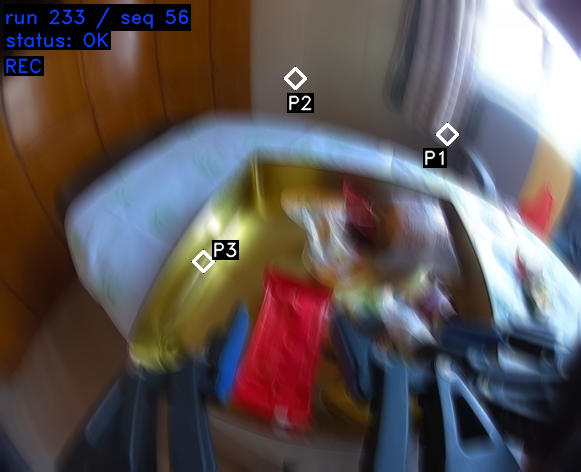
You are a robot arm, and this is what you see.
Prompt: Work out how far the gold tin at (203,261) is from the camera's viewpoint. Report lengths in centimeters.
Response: 21.4 centimeters

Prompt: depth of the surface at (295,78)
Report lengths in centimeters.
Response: 116.0 centimeters

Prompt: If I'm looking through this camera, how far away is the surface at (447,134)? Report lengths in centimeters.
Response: 77.8 centimeters

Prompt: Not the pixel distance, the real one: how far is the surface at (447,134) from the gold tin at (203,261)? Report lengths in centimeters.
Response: 119.9 centimeters

